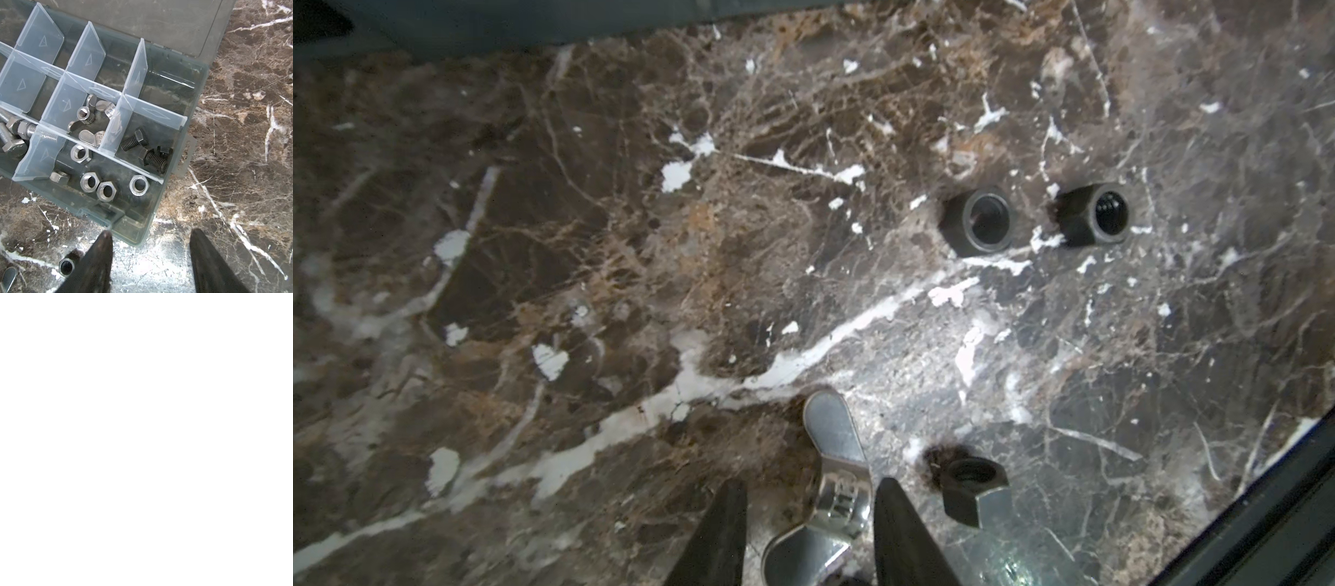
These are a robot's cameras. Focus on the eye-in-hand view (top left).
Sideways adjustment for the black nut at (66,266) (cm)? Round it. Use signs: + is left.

10

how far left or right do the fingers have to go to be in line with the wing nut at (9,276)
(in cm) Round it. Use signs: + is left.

18

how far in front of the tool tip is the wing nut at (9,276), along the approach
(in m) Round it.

0.06

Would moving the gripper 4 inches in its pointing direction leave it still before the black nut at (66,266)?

no

